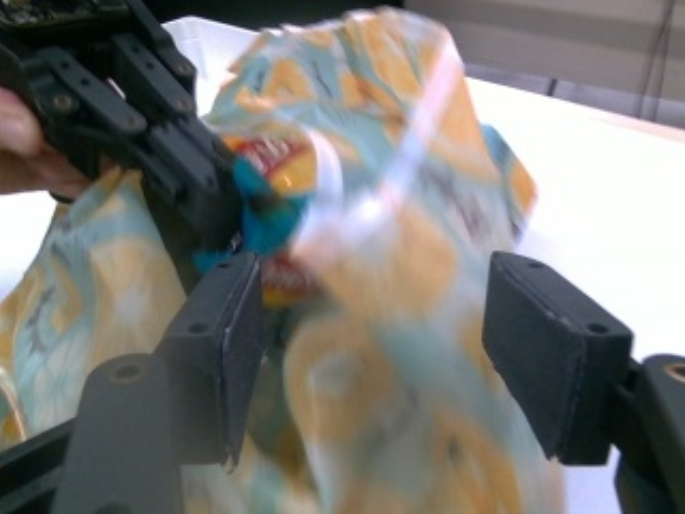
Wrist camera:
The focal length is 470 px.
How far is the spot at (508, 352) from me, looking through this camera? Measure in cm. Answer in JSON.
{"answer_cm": 9.3}
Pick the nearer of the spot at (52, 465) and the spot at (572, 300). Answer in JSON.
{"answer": "spot at (52, 465)"}
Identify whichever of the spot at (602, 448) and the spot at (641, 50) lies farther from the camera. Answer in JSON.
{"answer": "spot at (641, 50)"}
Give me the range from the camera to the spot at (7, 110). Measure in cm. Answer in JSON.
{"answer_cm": 16.8}
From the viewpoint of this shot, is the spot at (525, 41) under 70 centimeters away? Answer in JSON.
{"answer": false}
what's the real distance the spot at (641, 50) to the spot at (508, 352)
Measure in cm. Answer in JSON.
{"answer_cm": 154.1}
